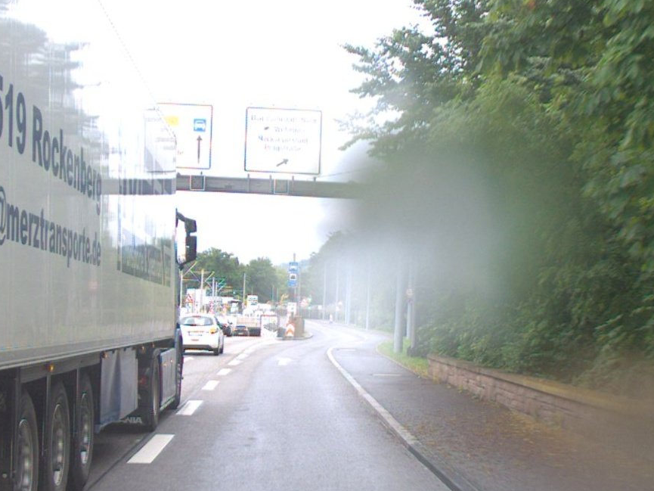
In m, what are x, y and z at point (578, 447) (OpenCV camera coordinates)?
(2.76, 2.12, 13.42)

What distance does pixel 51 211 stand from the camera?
793cm

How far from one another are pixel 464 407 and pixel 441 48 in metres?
12.2

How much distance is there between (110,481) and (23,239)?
14.6ft

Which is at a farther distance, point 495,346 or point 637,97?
point 495,346

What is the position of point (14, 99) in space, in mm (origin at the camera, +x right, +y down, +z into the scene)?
(-1733, -771, 6795)

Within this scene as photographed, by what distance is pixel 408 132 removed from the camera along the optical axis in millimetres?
29515

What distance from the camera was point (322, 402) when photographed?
21.3 m

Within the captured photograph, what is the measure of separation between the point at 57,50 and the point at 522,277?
1444 cm

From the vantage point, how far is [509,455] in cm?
1296

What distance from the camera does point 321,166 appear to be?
41.8m

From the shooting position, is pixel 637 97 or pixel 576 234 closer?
pixel 637 97

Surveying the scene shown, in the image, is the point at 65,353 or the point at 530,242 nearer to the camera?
the point at 65,353

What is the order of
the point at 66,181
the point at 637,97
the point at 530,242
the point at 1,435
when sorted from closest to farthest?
the point at 1,435 < the point at 66,181 < the point at 637,97 < the point at 530,242

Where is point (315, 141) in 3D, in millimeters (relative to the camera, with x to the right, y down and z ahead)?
(-395, -3392, 41893)

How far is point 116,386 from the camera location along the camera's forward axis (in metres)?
11.9

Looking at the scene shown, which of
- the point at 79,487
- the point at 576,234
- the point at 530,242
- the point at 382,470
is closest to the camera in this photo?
the point at 79,487

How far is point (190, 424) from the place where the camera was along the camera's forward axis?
16.7 m

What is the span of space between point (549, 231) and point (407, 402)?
386 cm

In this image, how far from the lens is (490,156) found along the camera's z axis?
65.9 feet

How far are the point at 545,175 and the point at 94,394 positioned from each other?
914 cm

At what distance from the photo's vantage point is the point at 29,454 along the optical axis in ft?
25.3

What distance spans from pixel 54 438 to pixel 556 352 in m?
11.6
